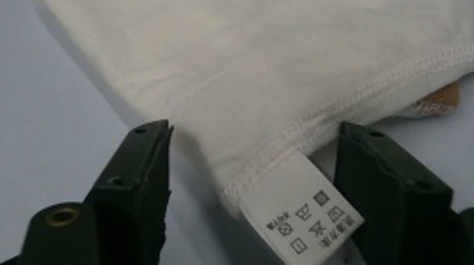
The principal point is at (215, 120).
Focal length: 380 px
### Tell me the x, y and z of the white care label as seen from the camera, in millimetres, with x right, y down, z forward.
(17, 18, 73)

